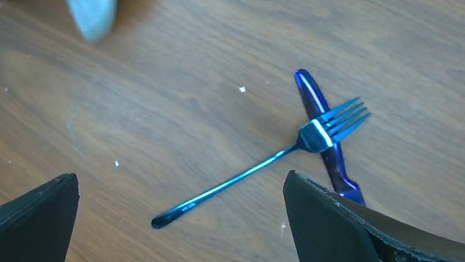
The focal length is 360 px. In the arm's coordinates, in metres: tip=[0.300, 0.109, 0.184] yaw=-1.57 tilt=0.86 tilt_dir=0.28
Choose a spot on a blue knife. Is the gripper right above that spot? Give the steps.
Blue knife: at (314, 100)
Going straight down, the gripper lands at: (242, 145)
Offset right in the image ≈ 0.058 m
Offset up in the image ≈ 0.038 m
Image right, in the arm's axes = (cos(yaw), sin(yaw)) = (cos(-1.57), sin(-1.57)) = (0.001, -1.000)
Image up, in the arm's axes = (-sin(yaw), cos(yaw)) = (1.000, 0.001)
Move = offset right × image right + offset up × image up = 0.058 × (0.001, -1.000) + 0.038 × (1.000, 0.001) = (0.038, -0.058) m
New position = tip + move = (0.300, 0.109) + (0.038, -0.058) = (0.338, 0.051) m
Distance to move = √(0.038² + (-0.058)²) = 0.069 m
Lined up (within 0.02 m)? 0.069 ≥ 0.02, so no
